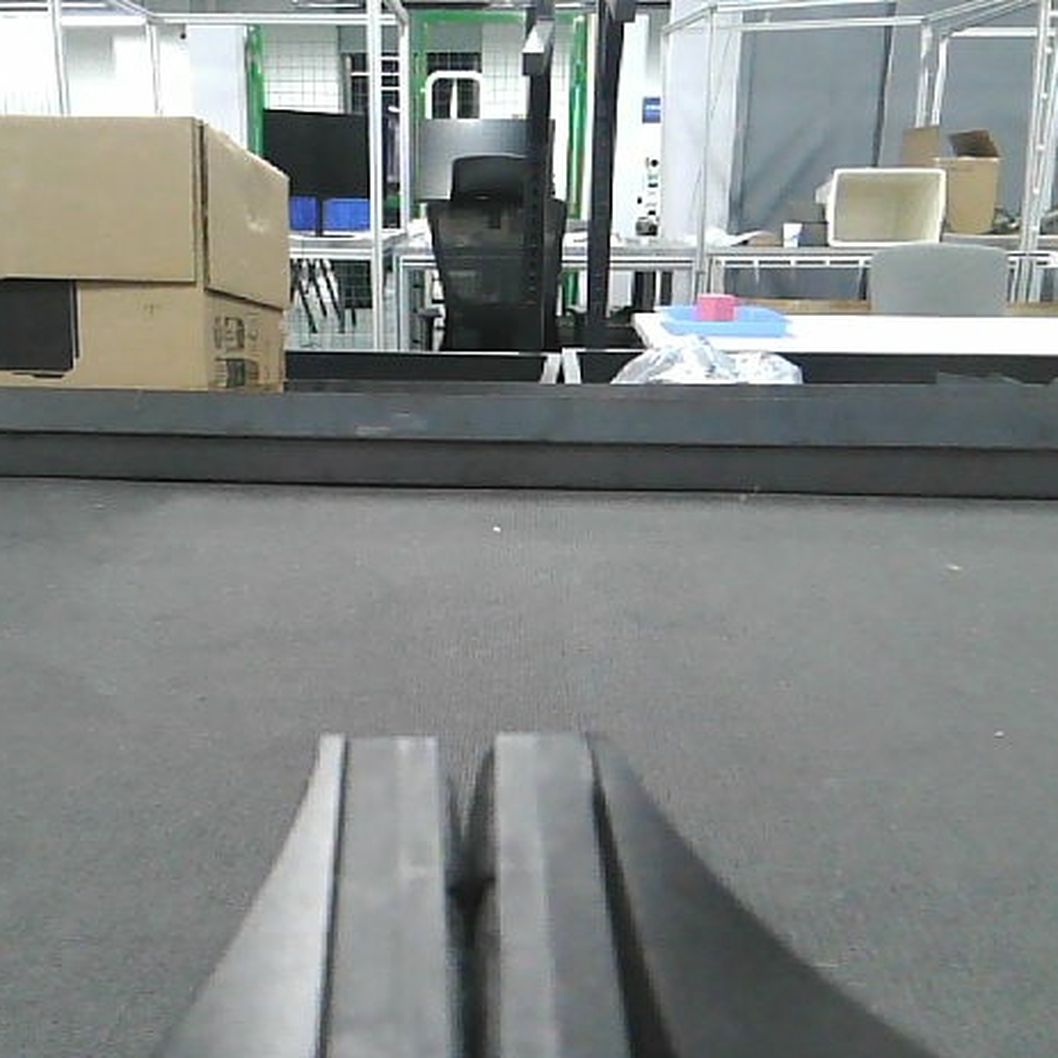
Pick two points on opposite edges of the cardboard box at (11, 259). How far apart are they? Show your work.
Real size ~ 21.4 cm
Endpoints: (11, 117), (11, 382)
Size in the image = 382 - 117 = 265 px
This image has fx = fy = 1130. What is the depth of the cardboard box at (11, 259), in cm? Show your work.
Distance = focal length * real size / size in the image = 1130 * 21.4 / 265 = 91.3 cm
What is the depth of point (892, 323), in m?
2.404
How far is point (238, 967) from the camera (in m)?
0.085
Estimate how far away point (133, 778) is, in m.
0.467
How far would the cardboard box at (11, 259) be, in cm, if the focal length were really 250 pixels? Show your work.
Distance = focal length * real size / size in the image = 250 * 21.4 / 265 = 20.2 cm
